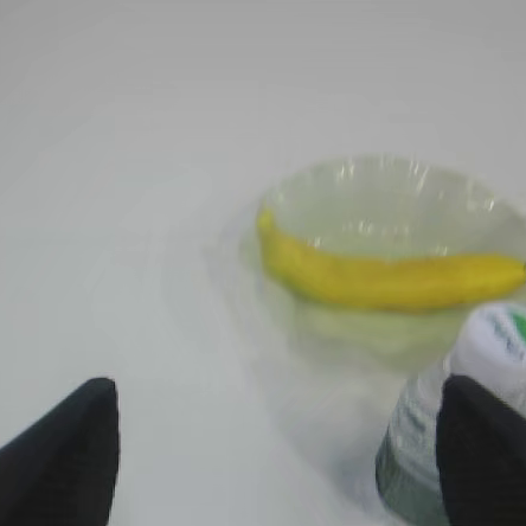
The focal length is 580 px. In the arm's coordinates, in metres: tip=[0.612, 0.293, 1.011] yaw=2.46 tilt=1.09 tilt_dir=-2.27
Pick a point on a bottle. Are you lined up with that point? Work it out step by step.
Bottle: at (417, 433)
Spot straight below the gripper: below the image
Error right in the image ~ 0.070 m
Error up in the image ~ 0.062 m
Image right, in the arm's axes = (cos(yaw), sin(yaw)) = (cos(2.46), sin(2.46)) = (-0.777, 0.630)
Image up, in the arm's axes = (-sin(yaw), cos(yaw)) = (-0.630, -0.777)
Move = error right * image right + error up * image up = 0.070 * (-0.777, 0.630) + 0.062 * (-0.630, -0.777) = (-0.093, -0.004) m
New position = tip + move = (0.612, 0.293) + (-0.093, -0.004) = (0.519, 0.289) m
Length of the move = sqrt((-0.093)**2 + (-0.004)**2) = 0.093 m
Lined up (within 0.02 m)? 0.093 >= 0.02, so no
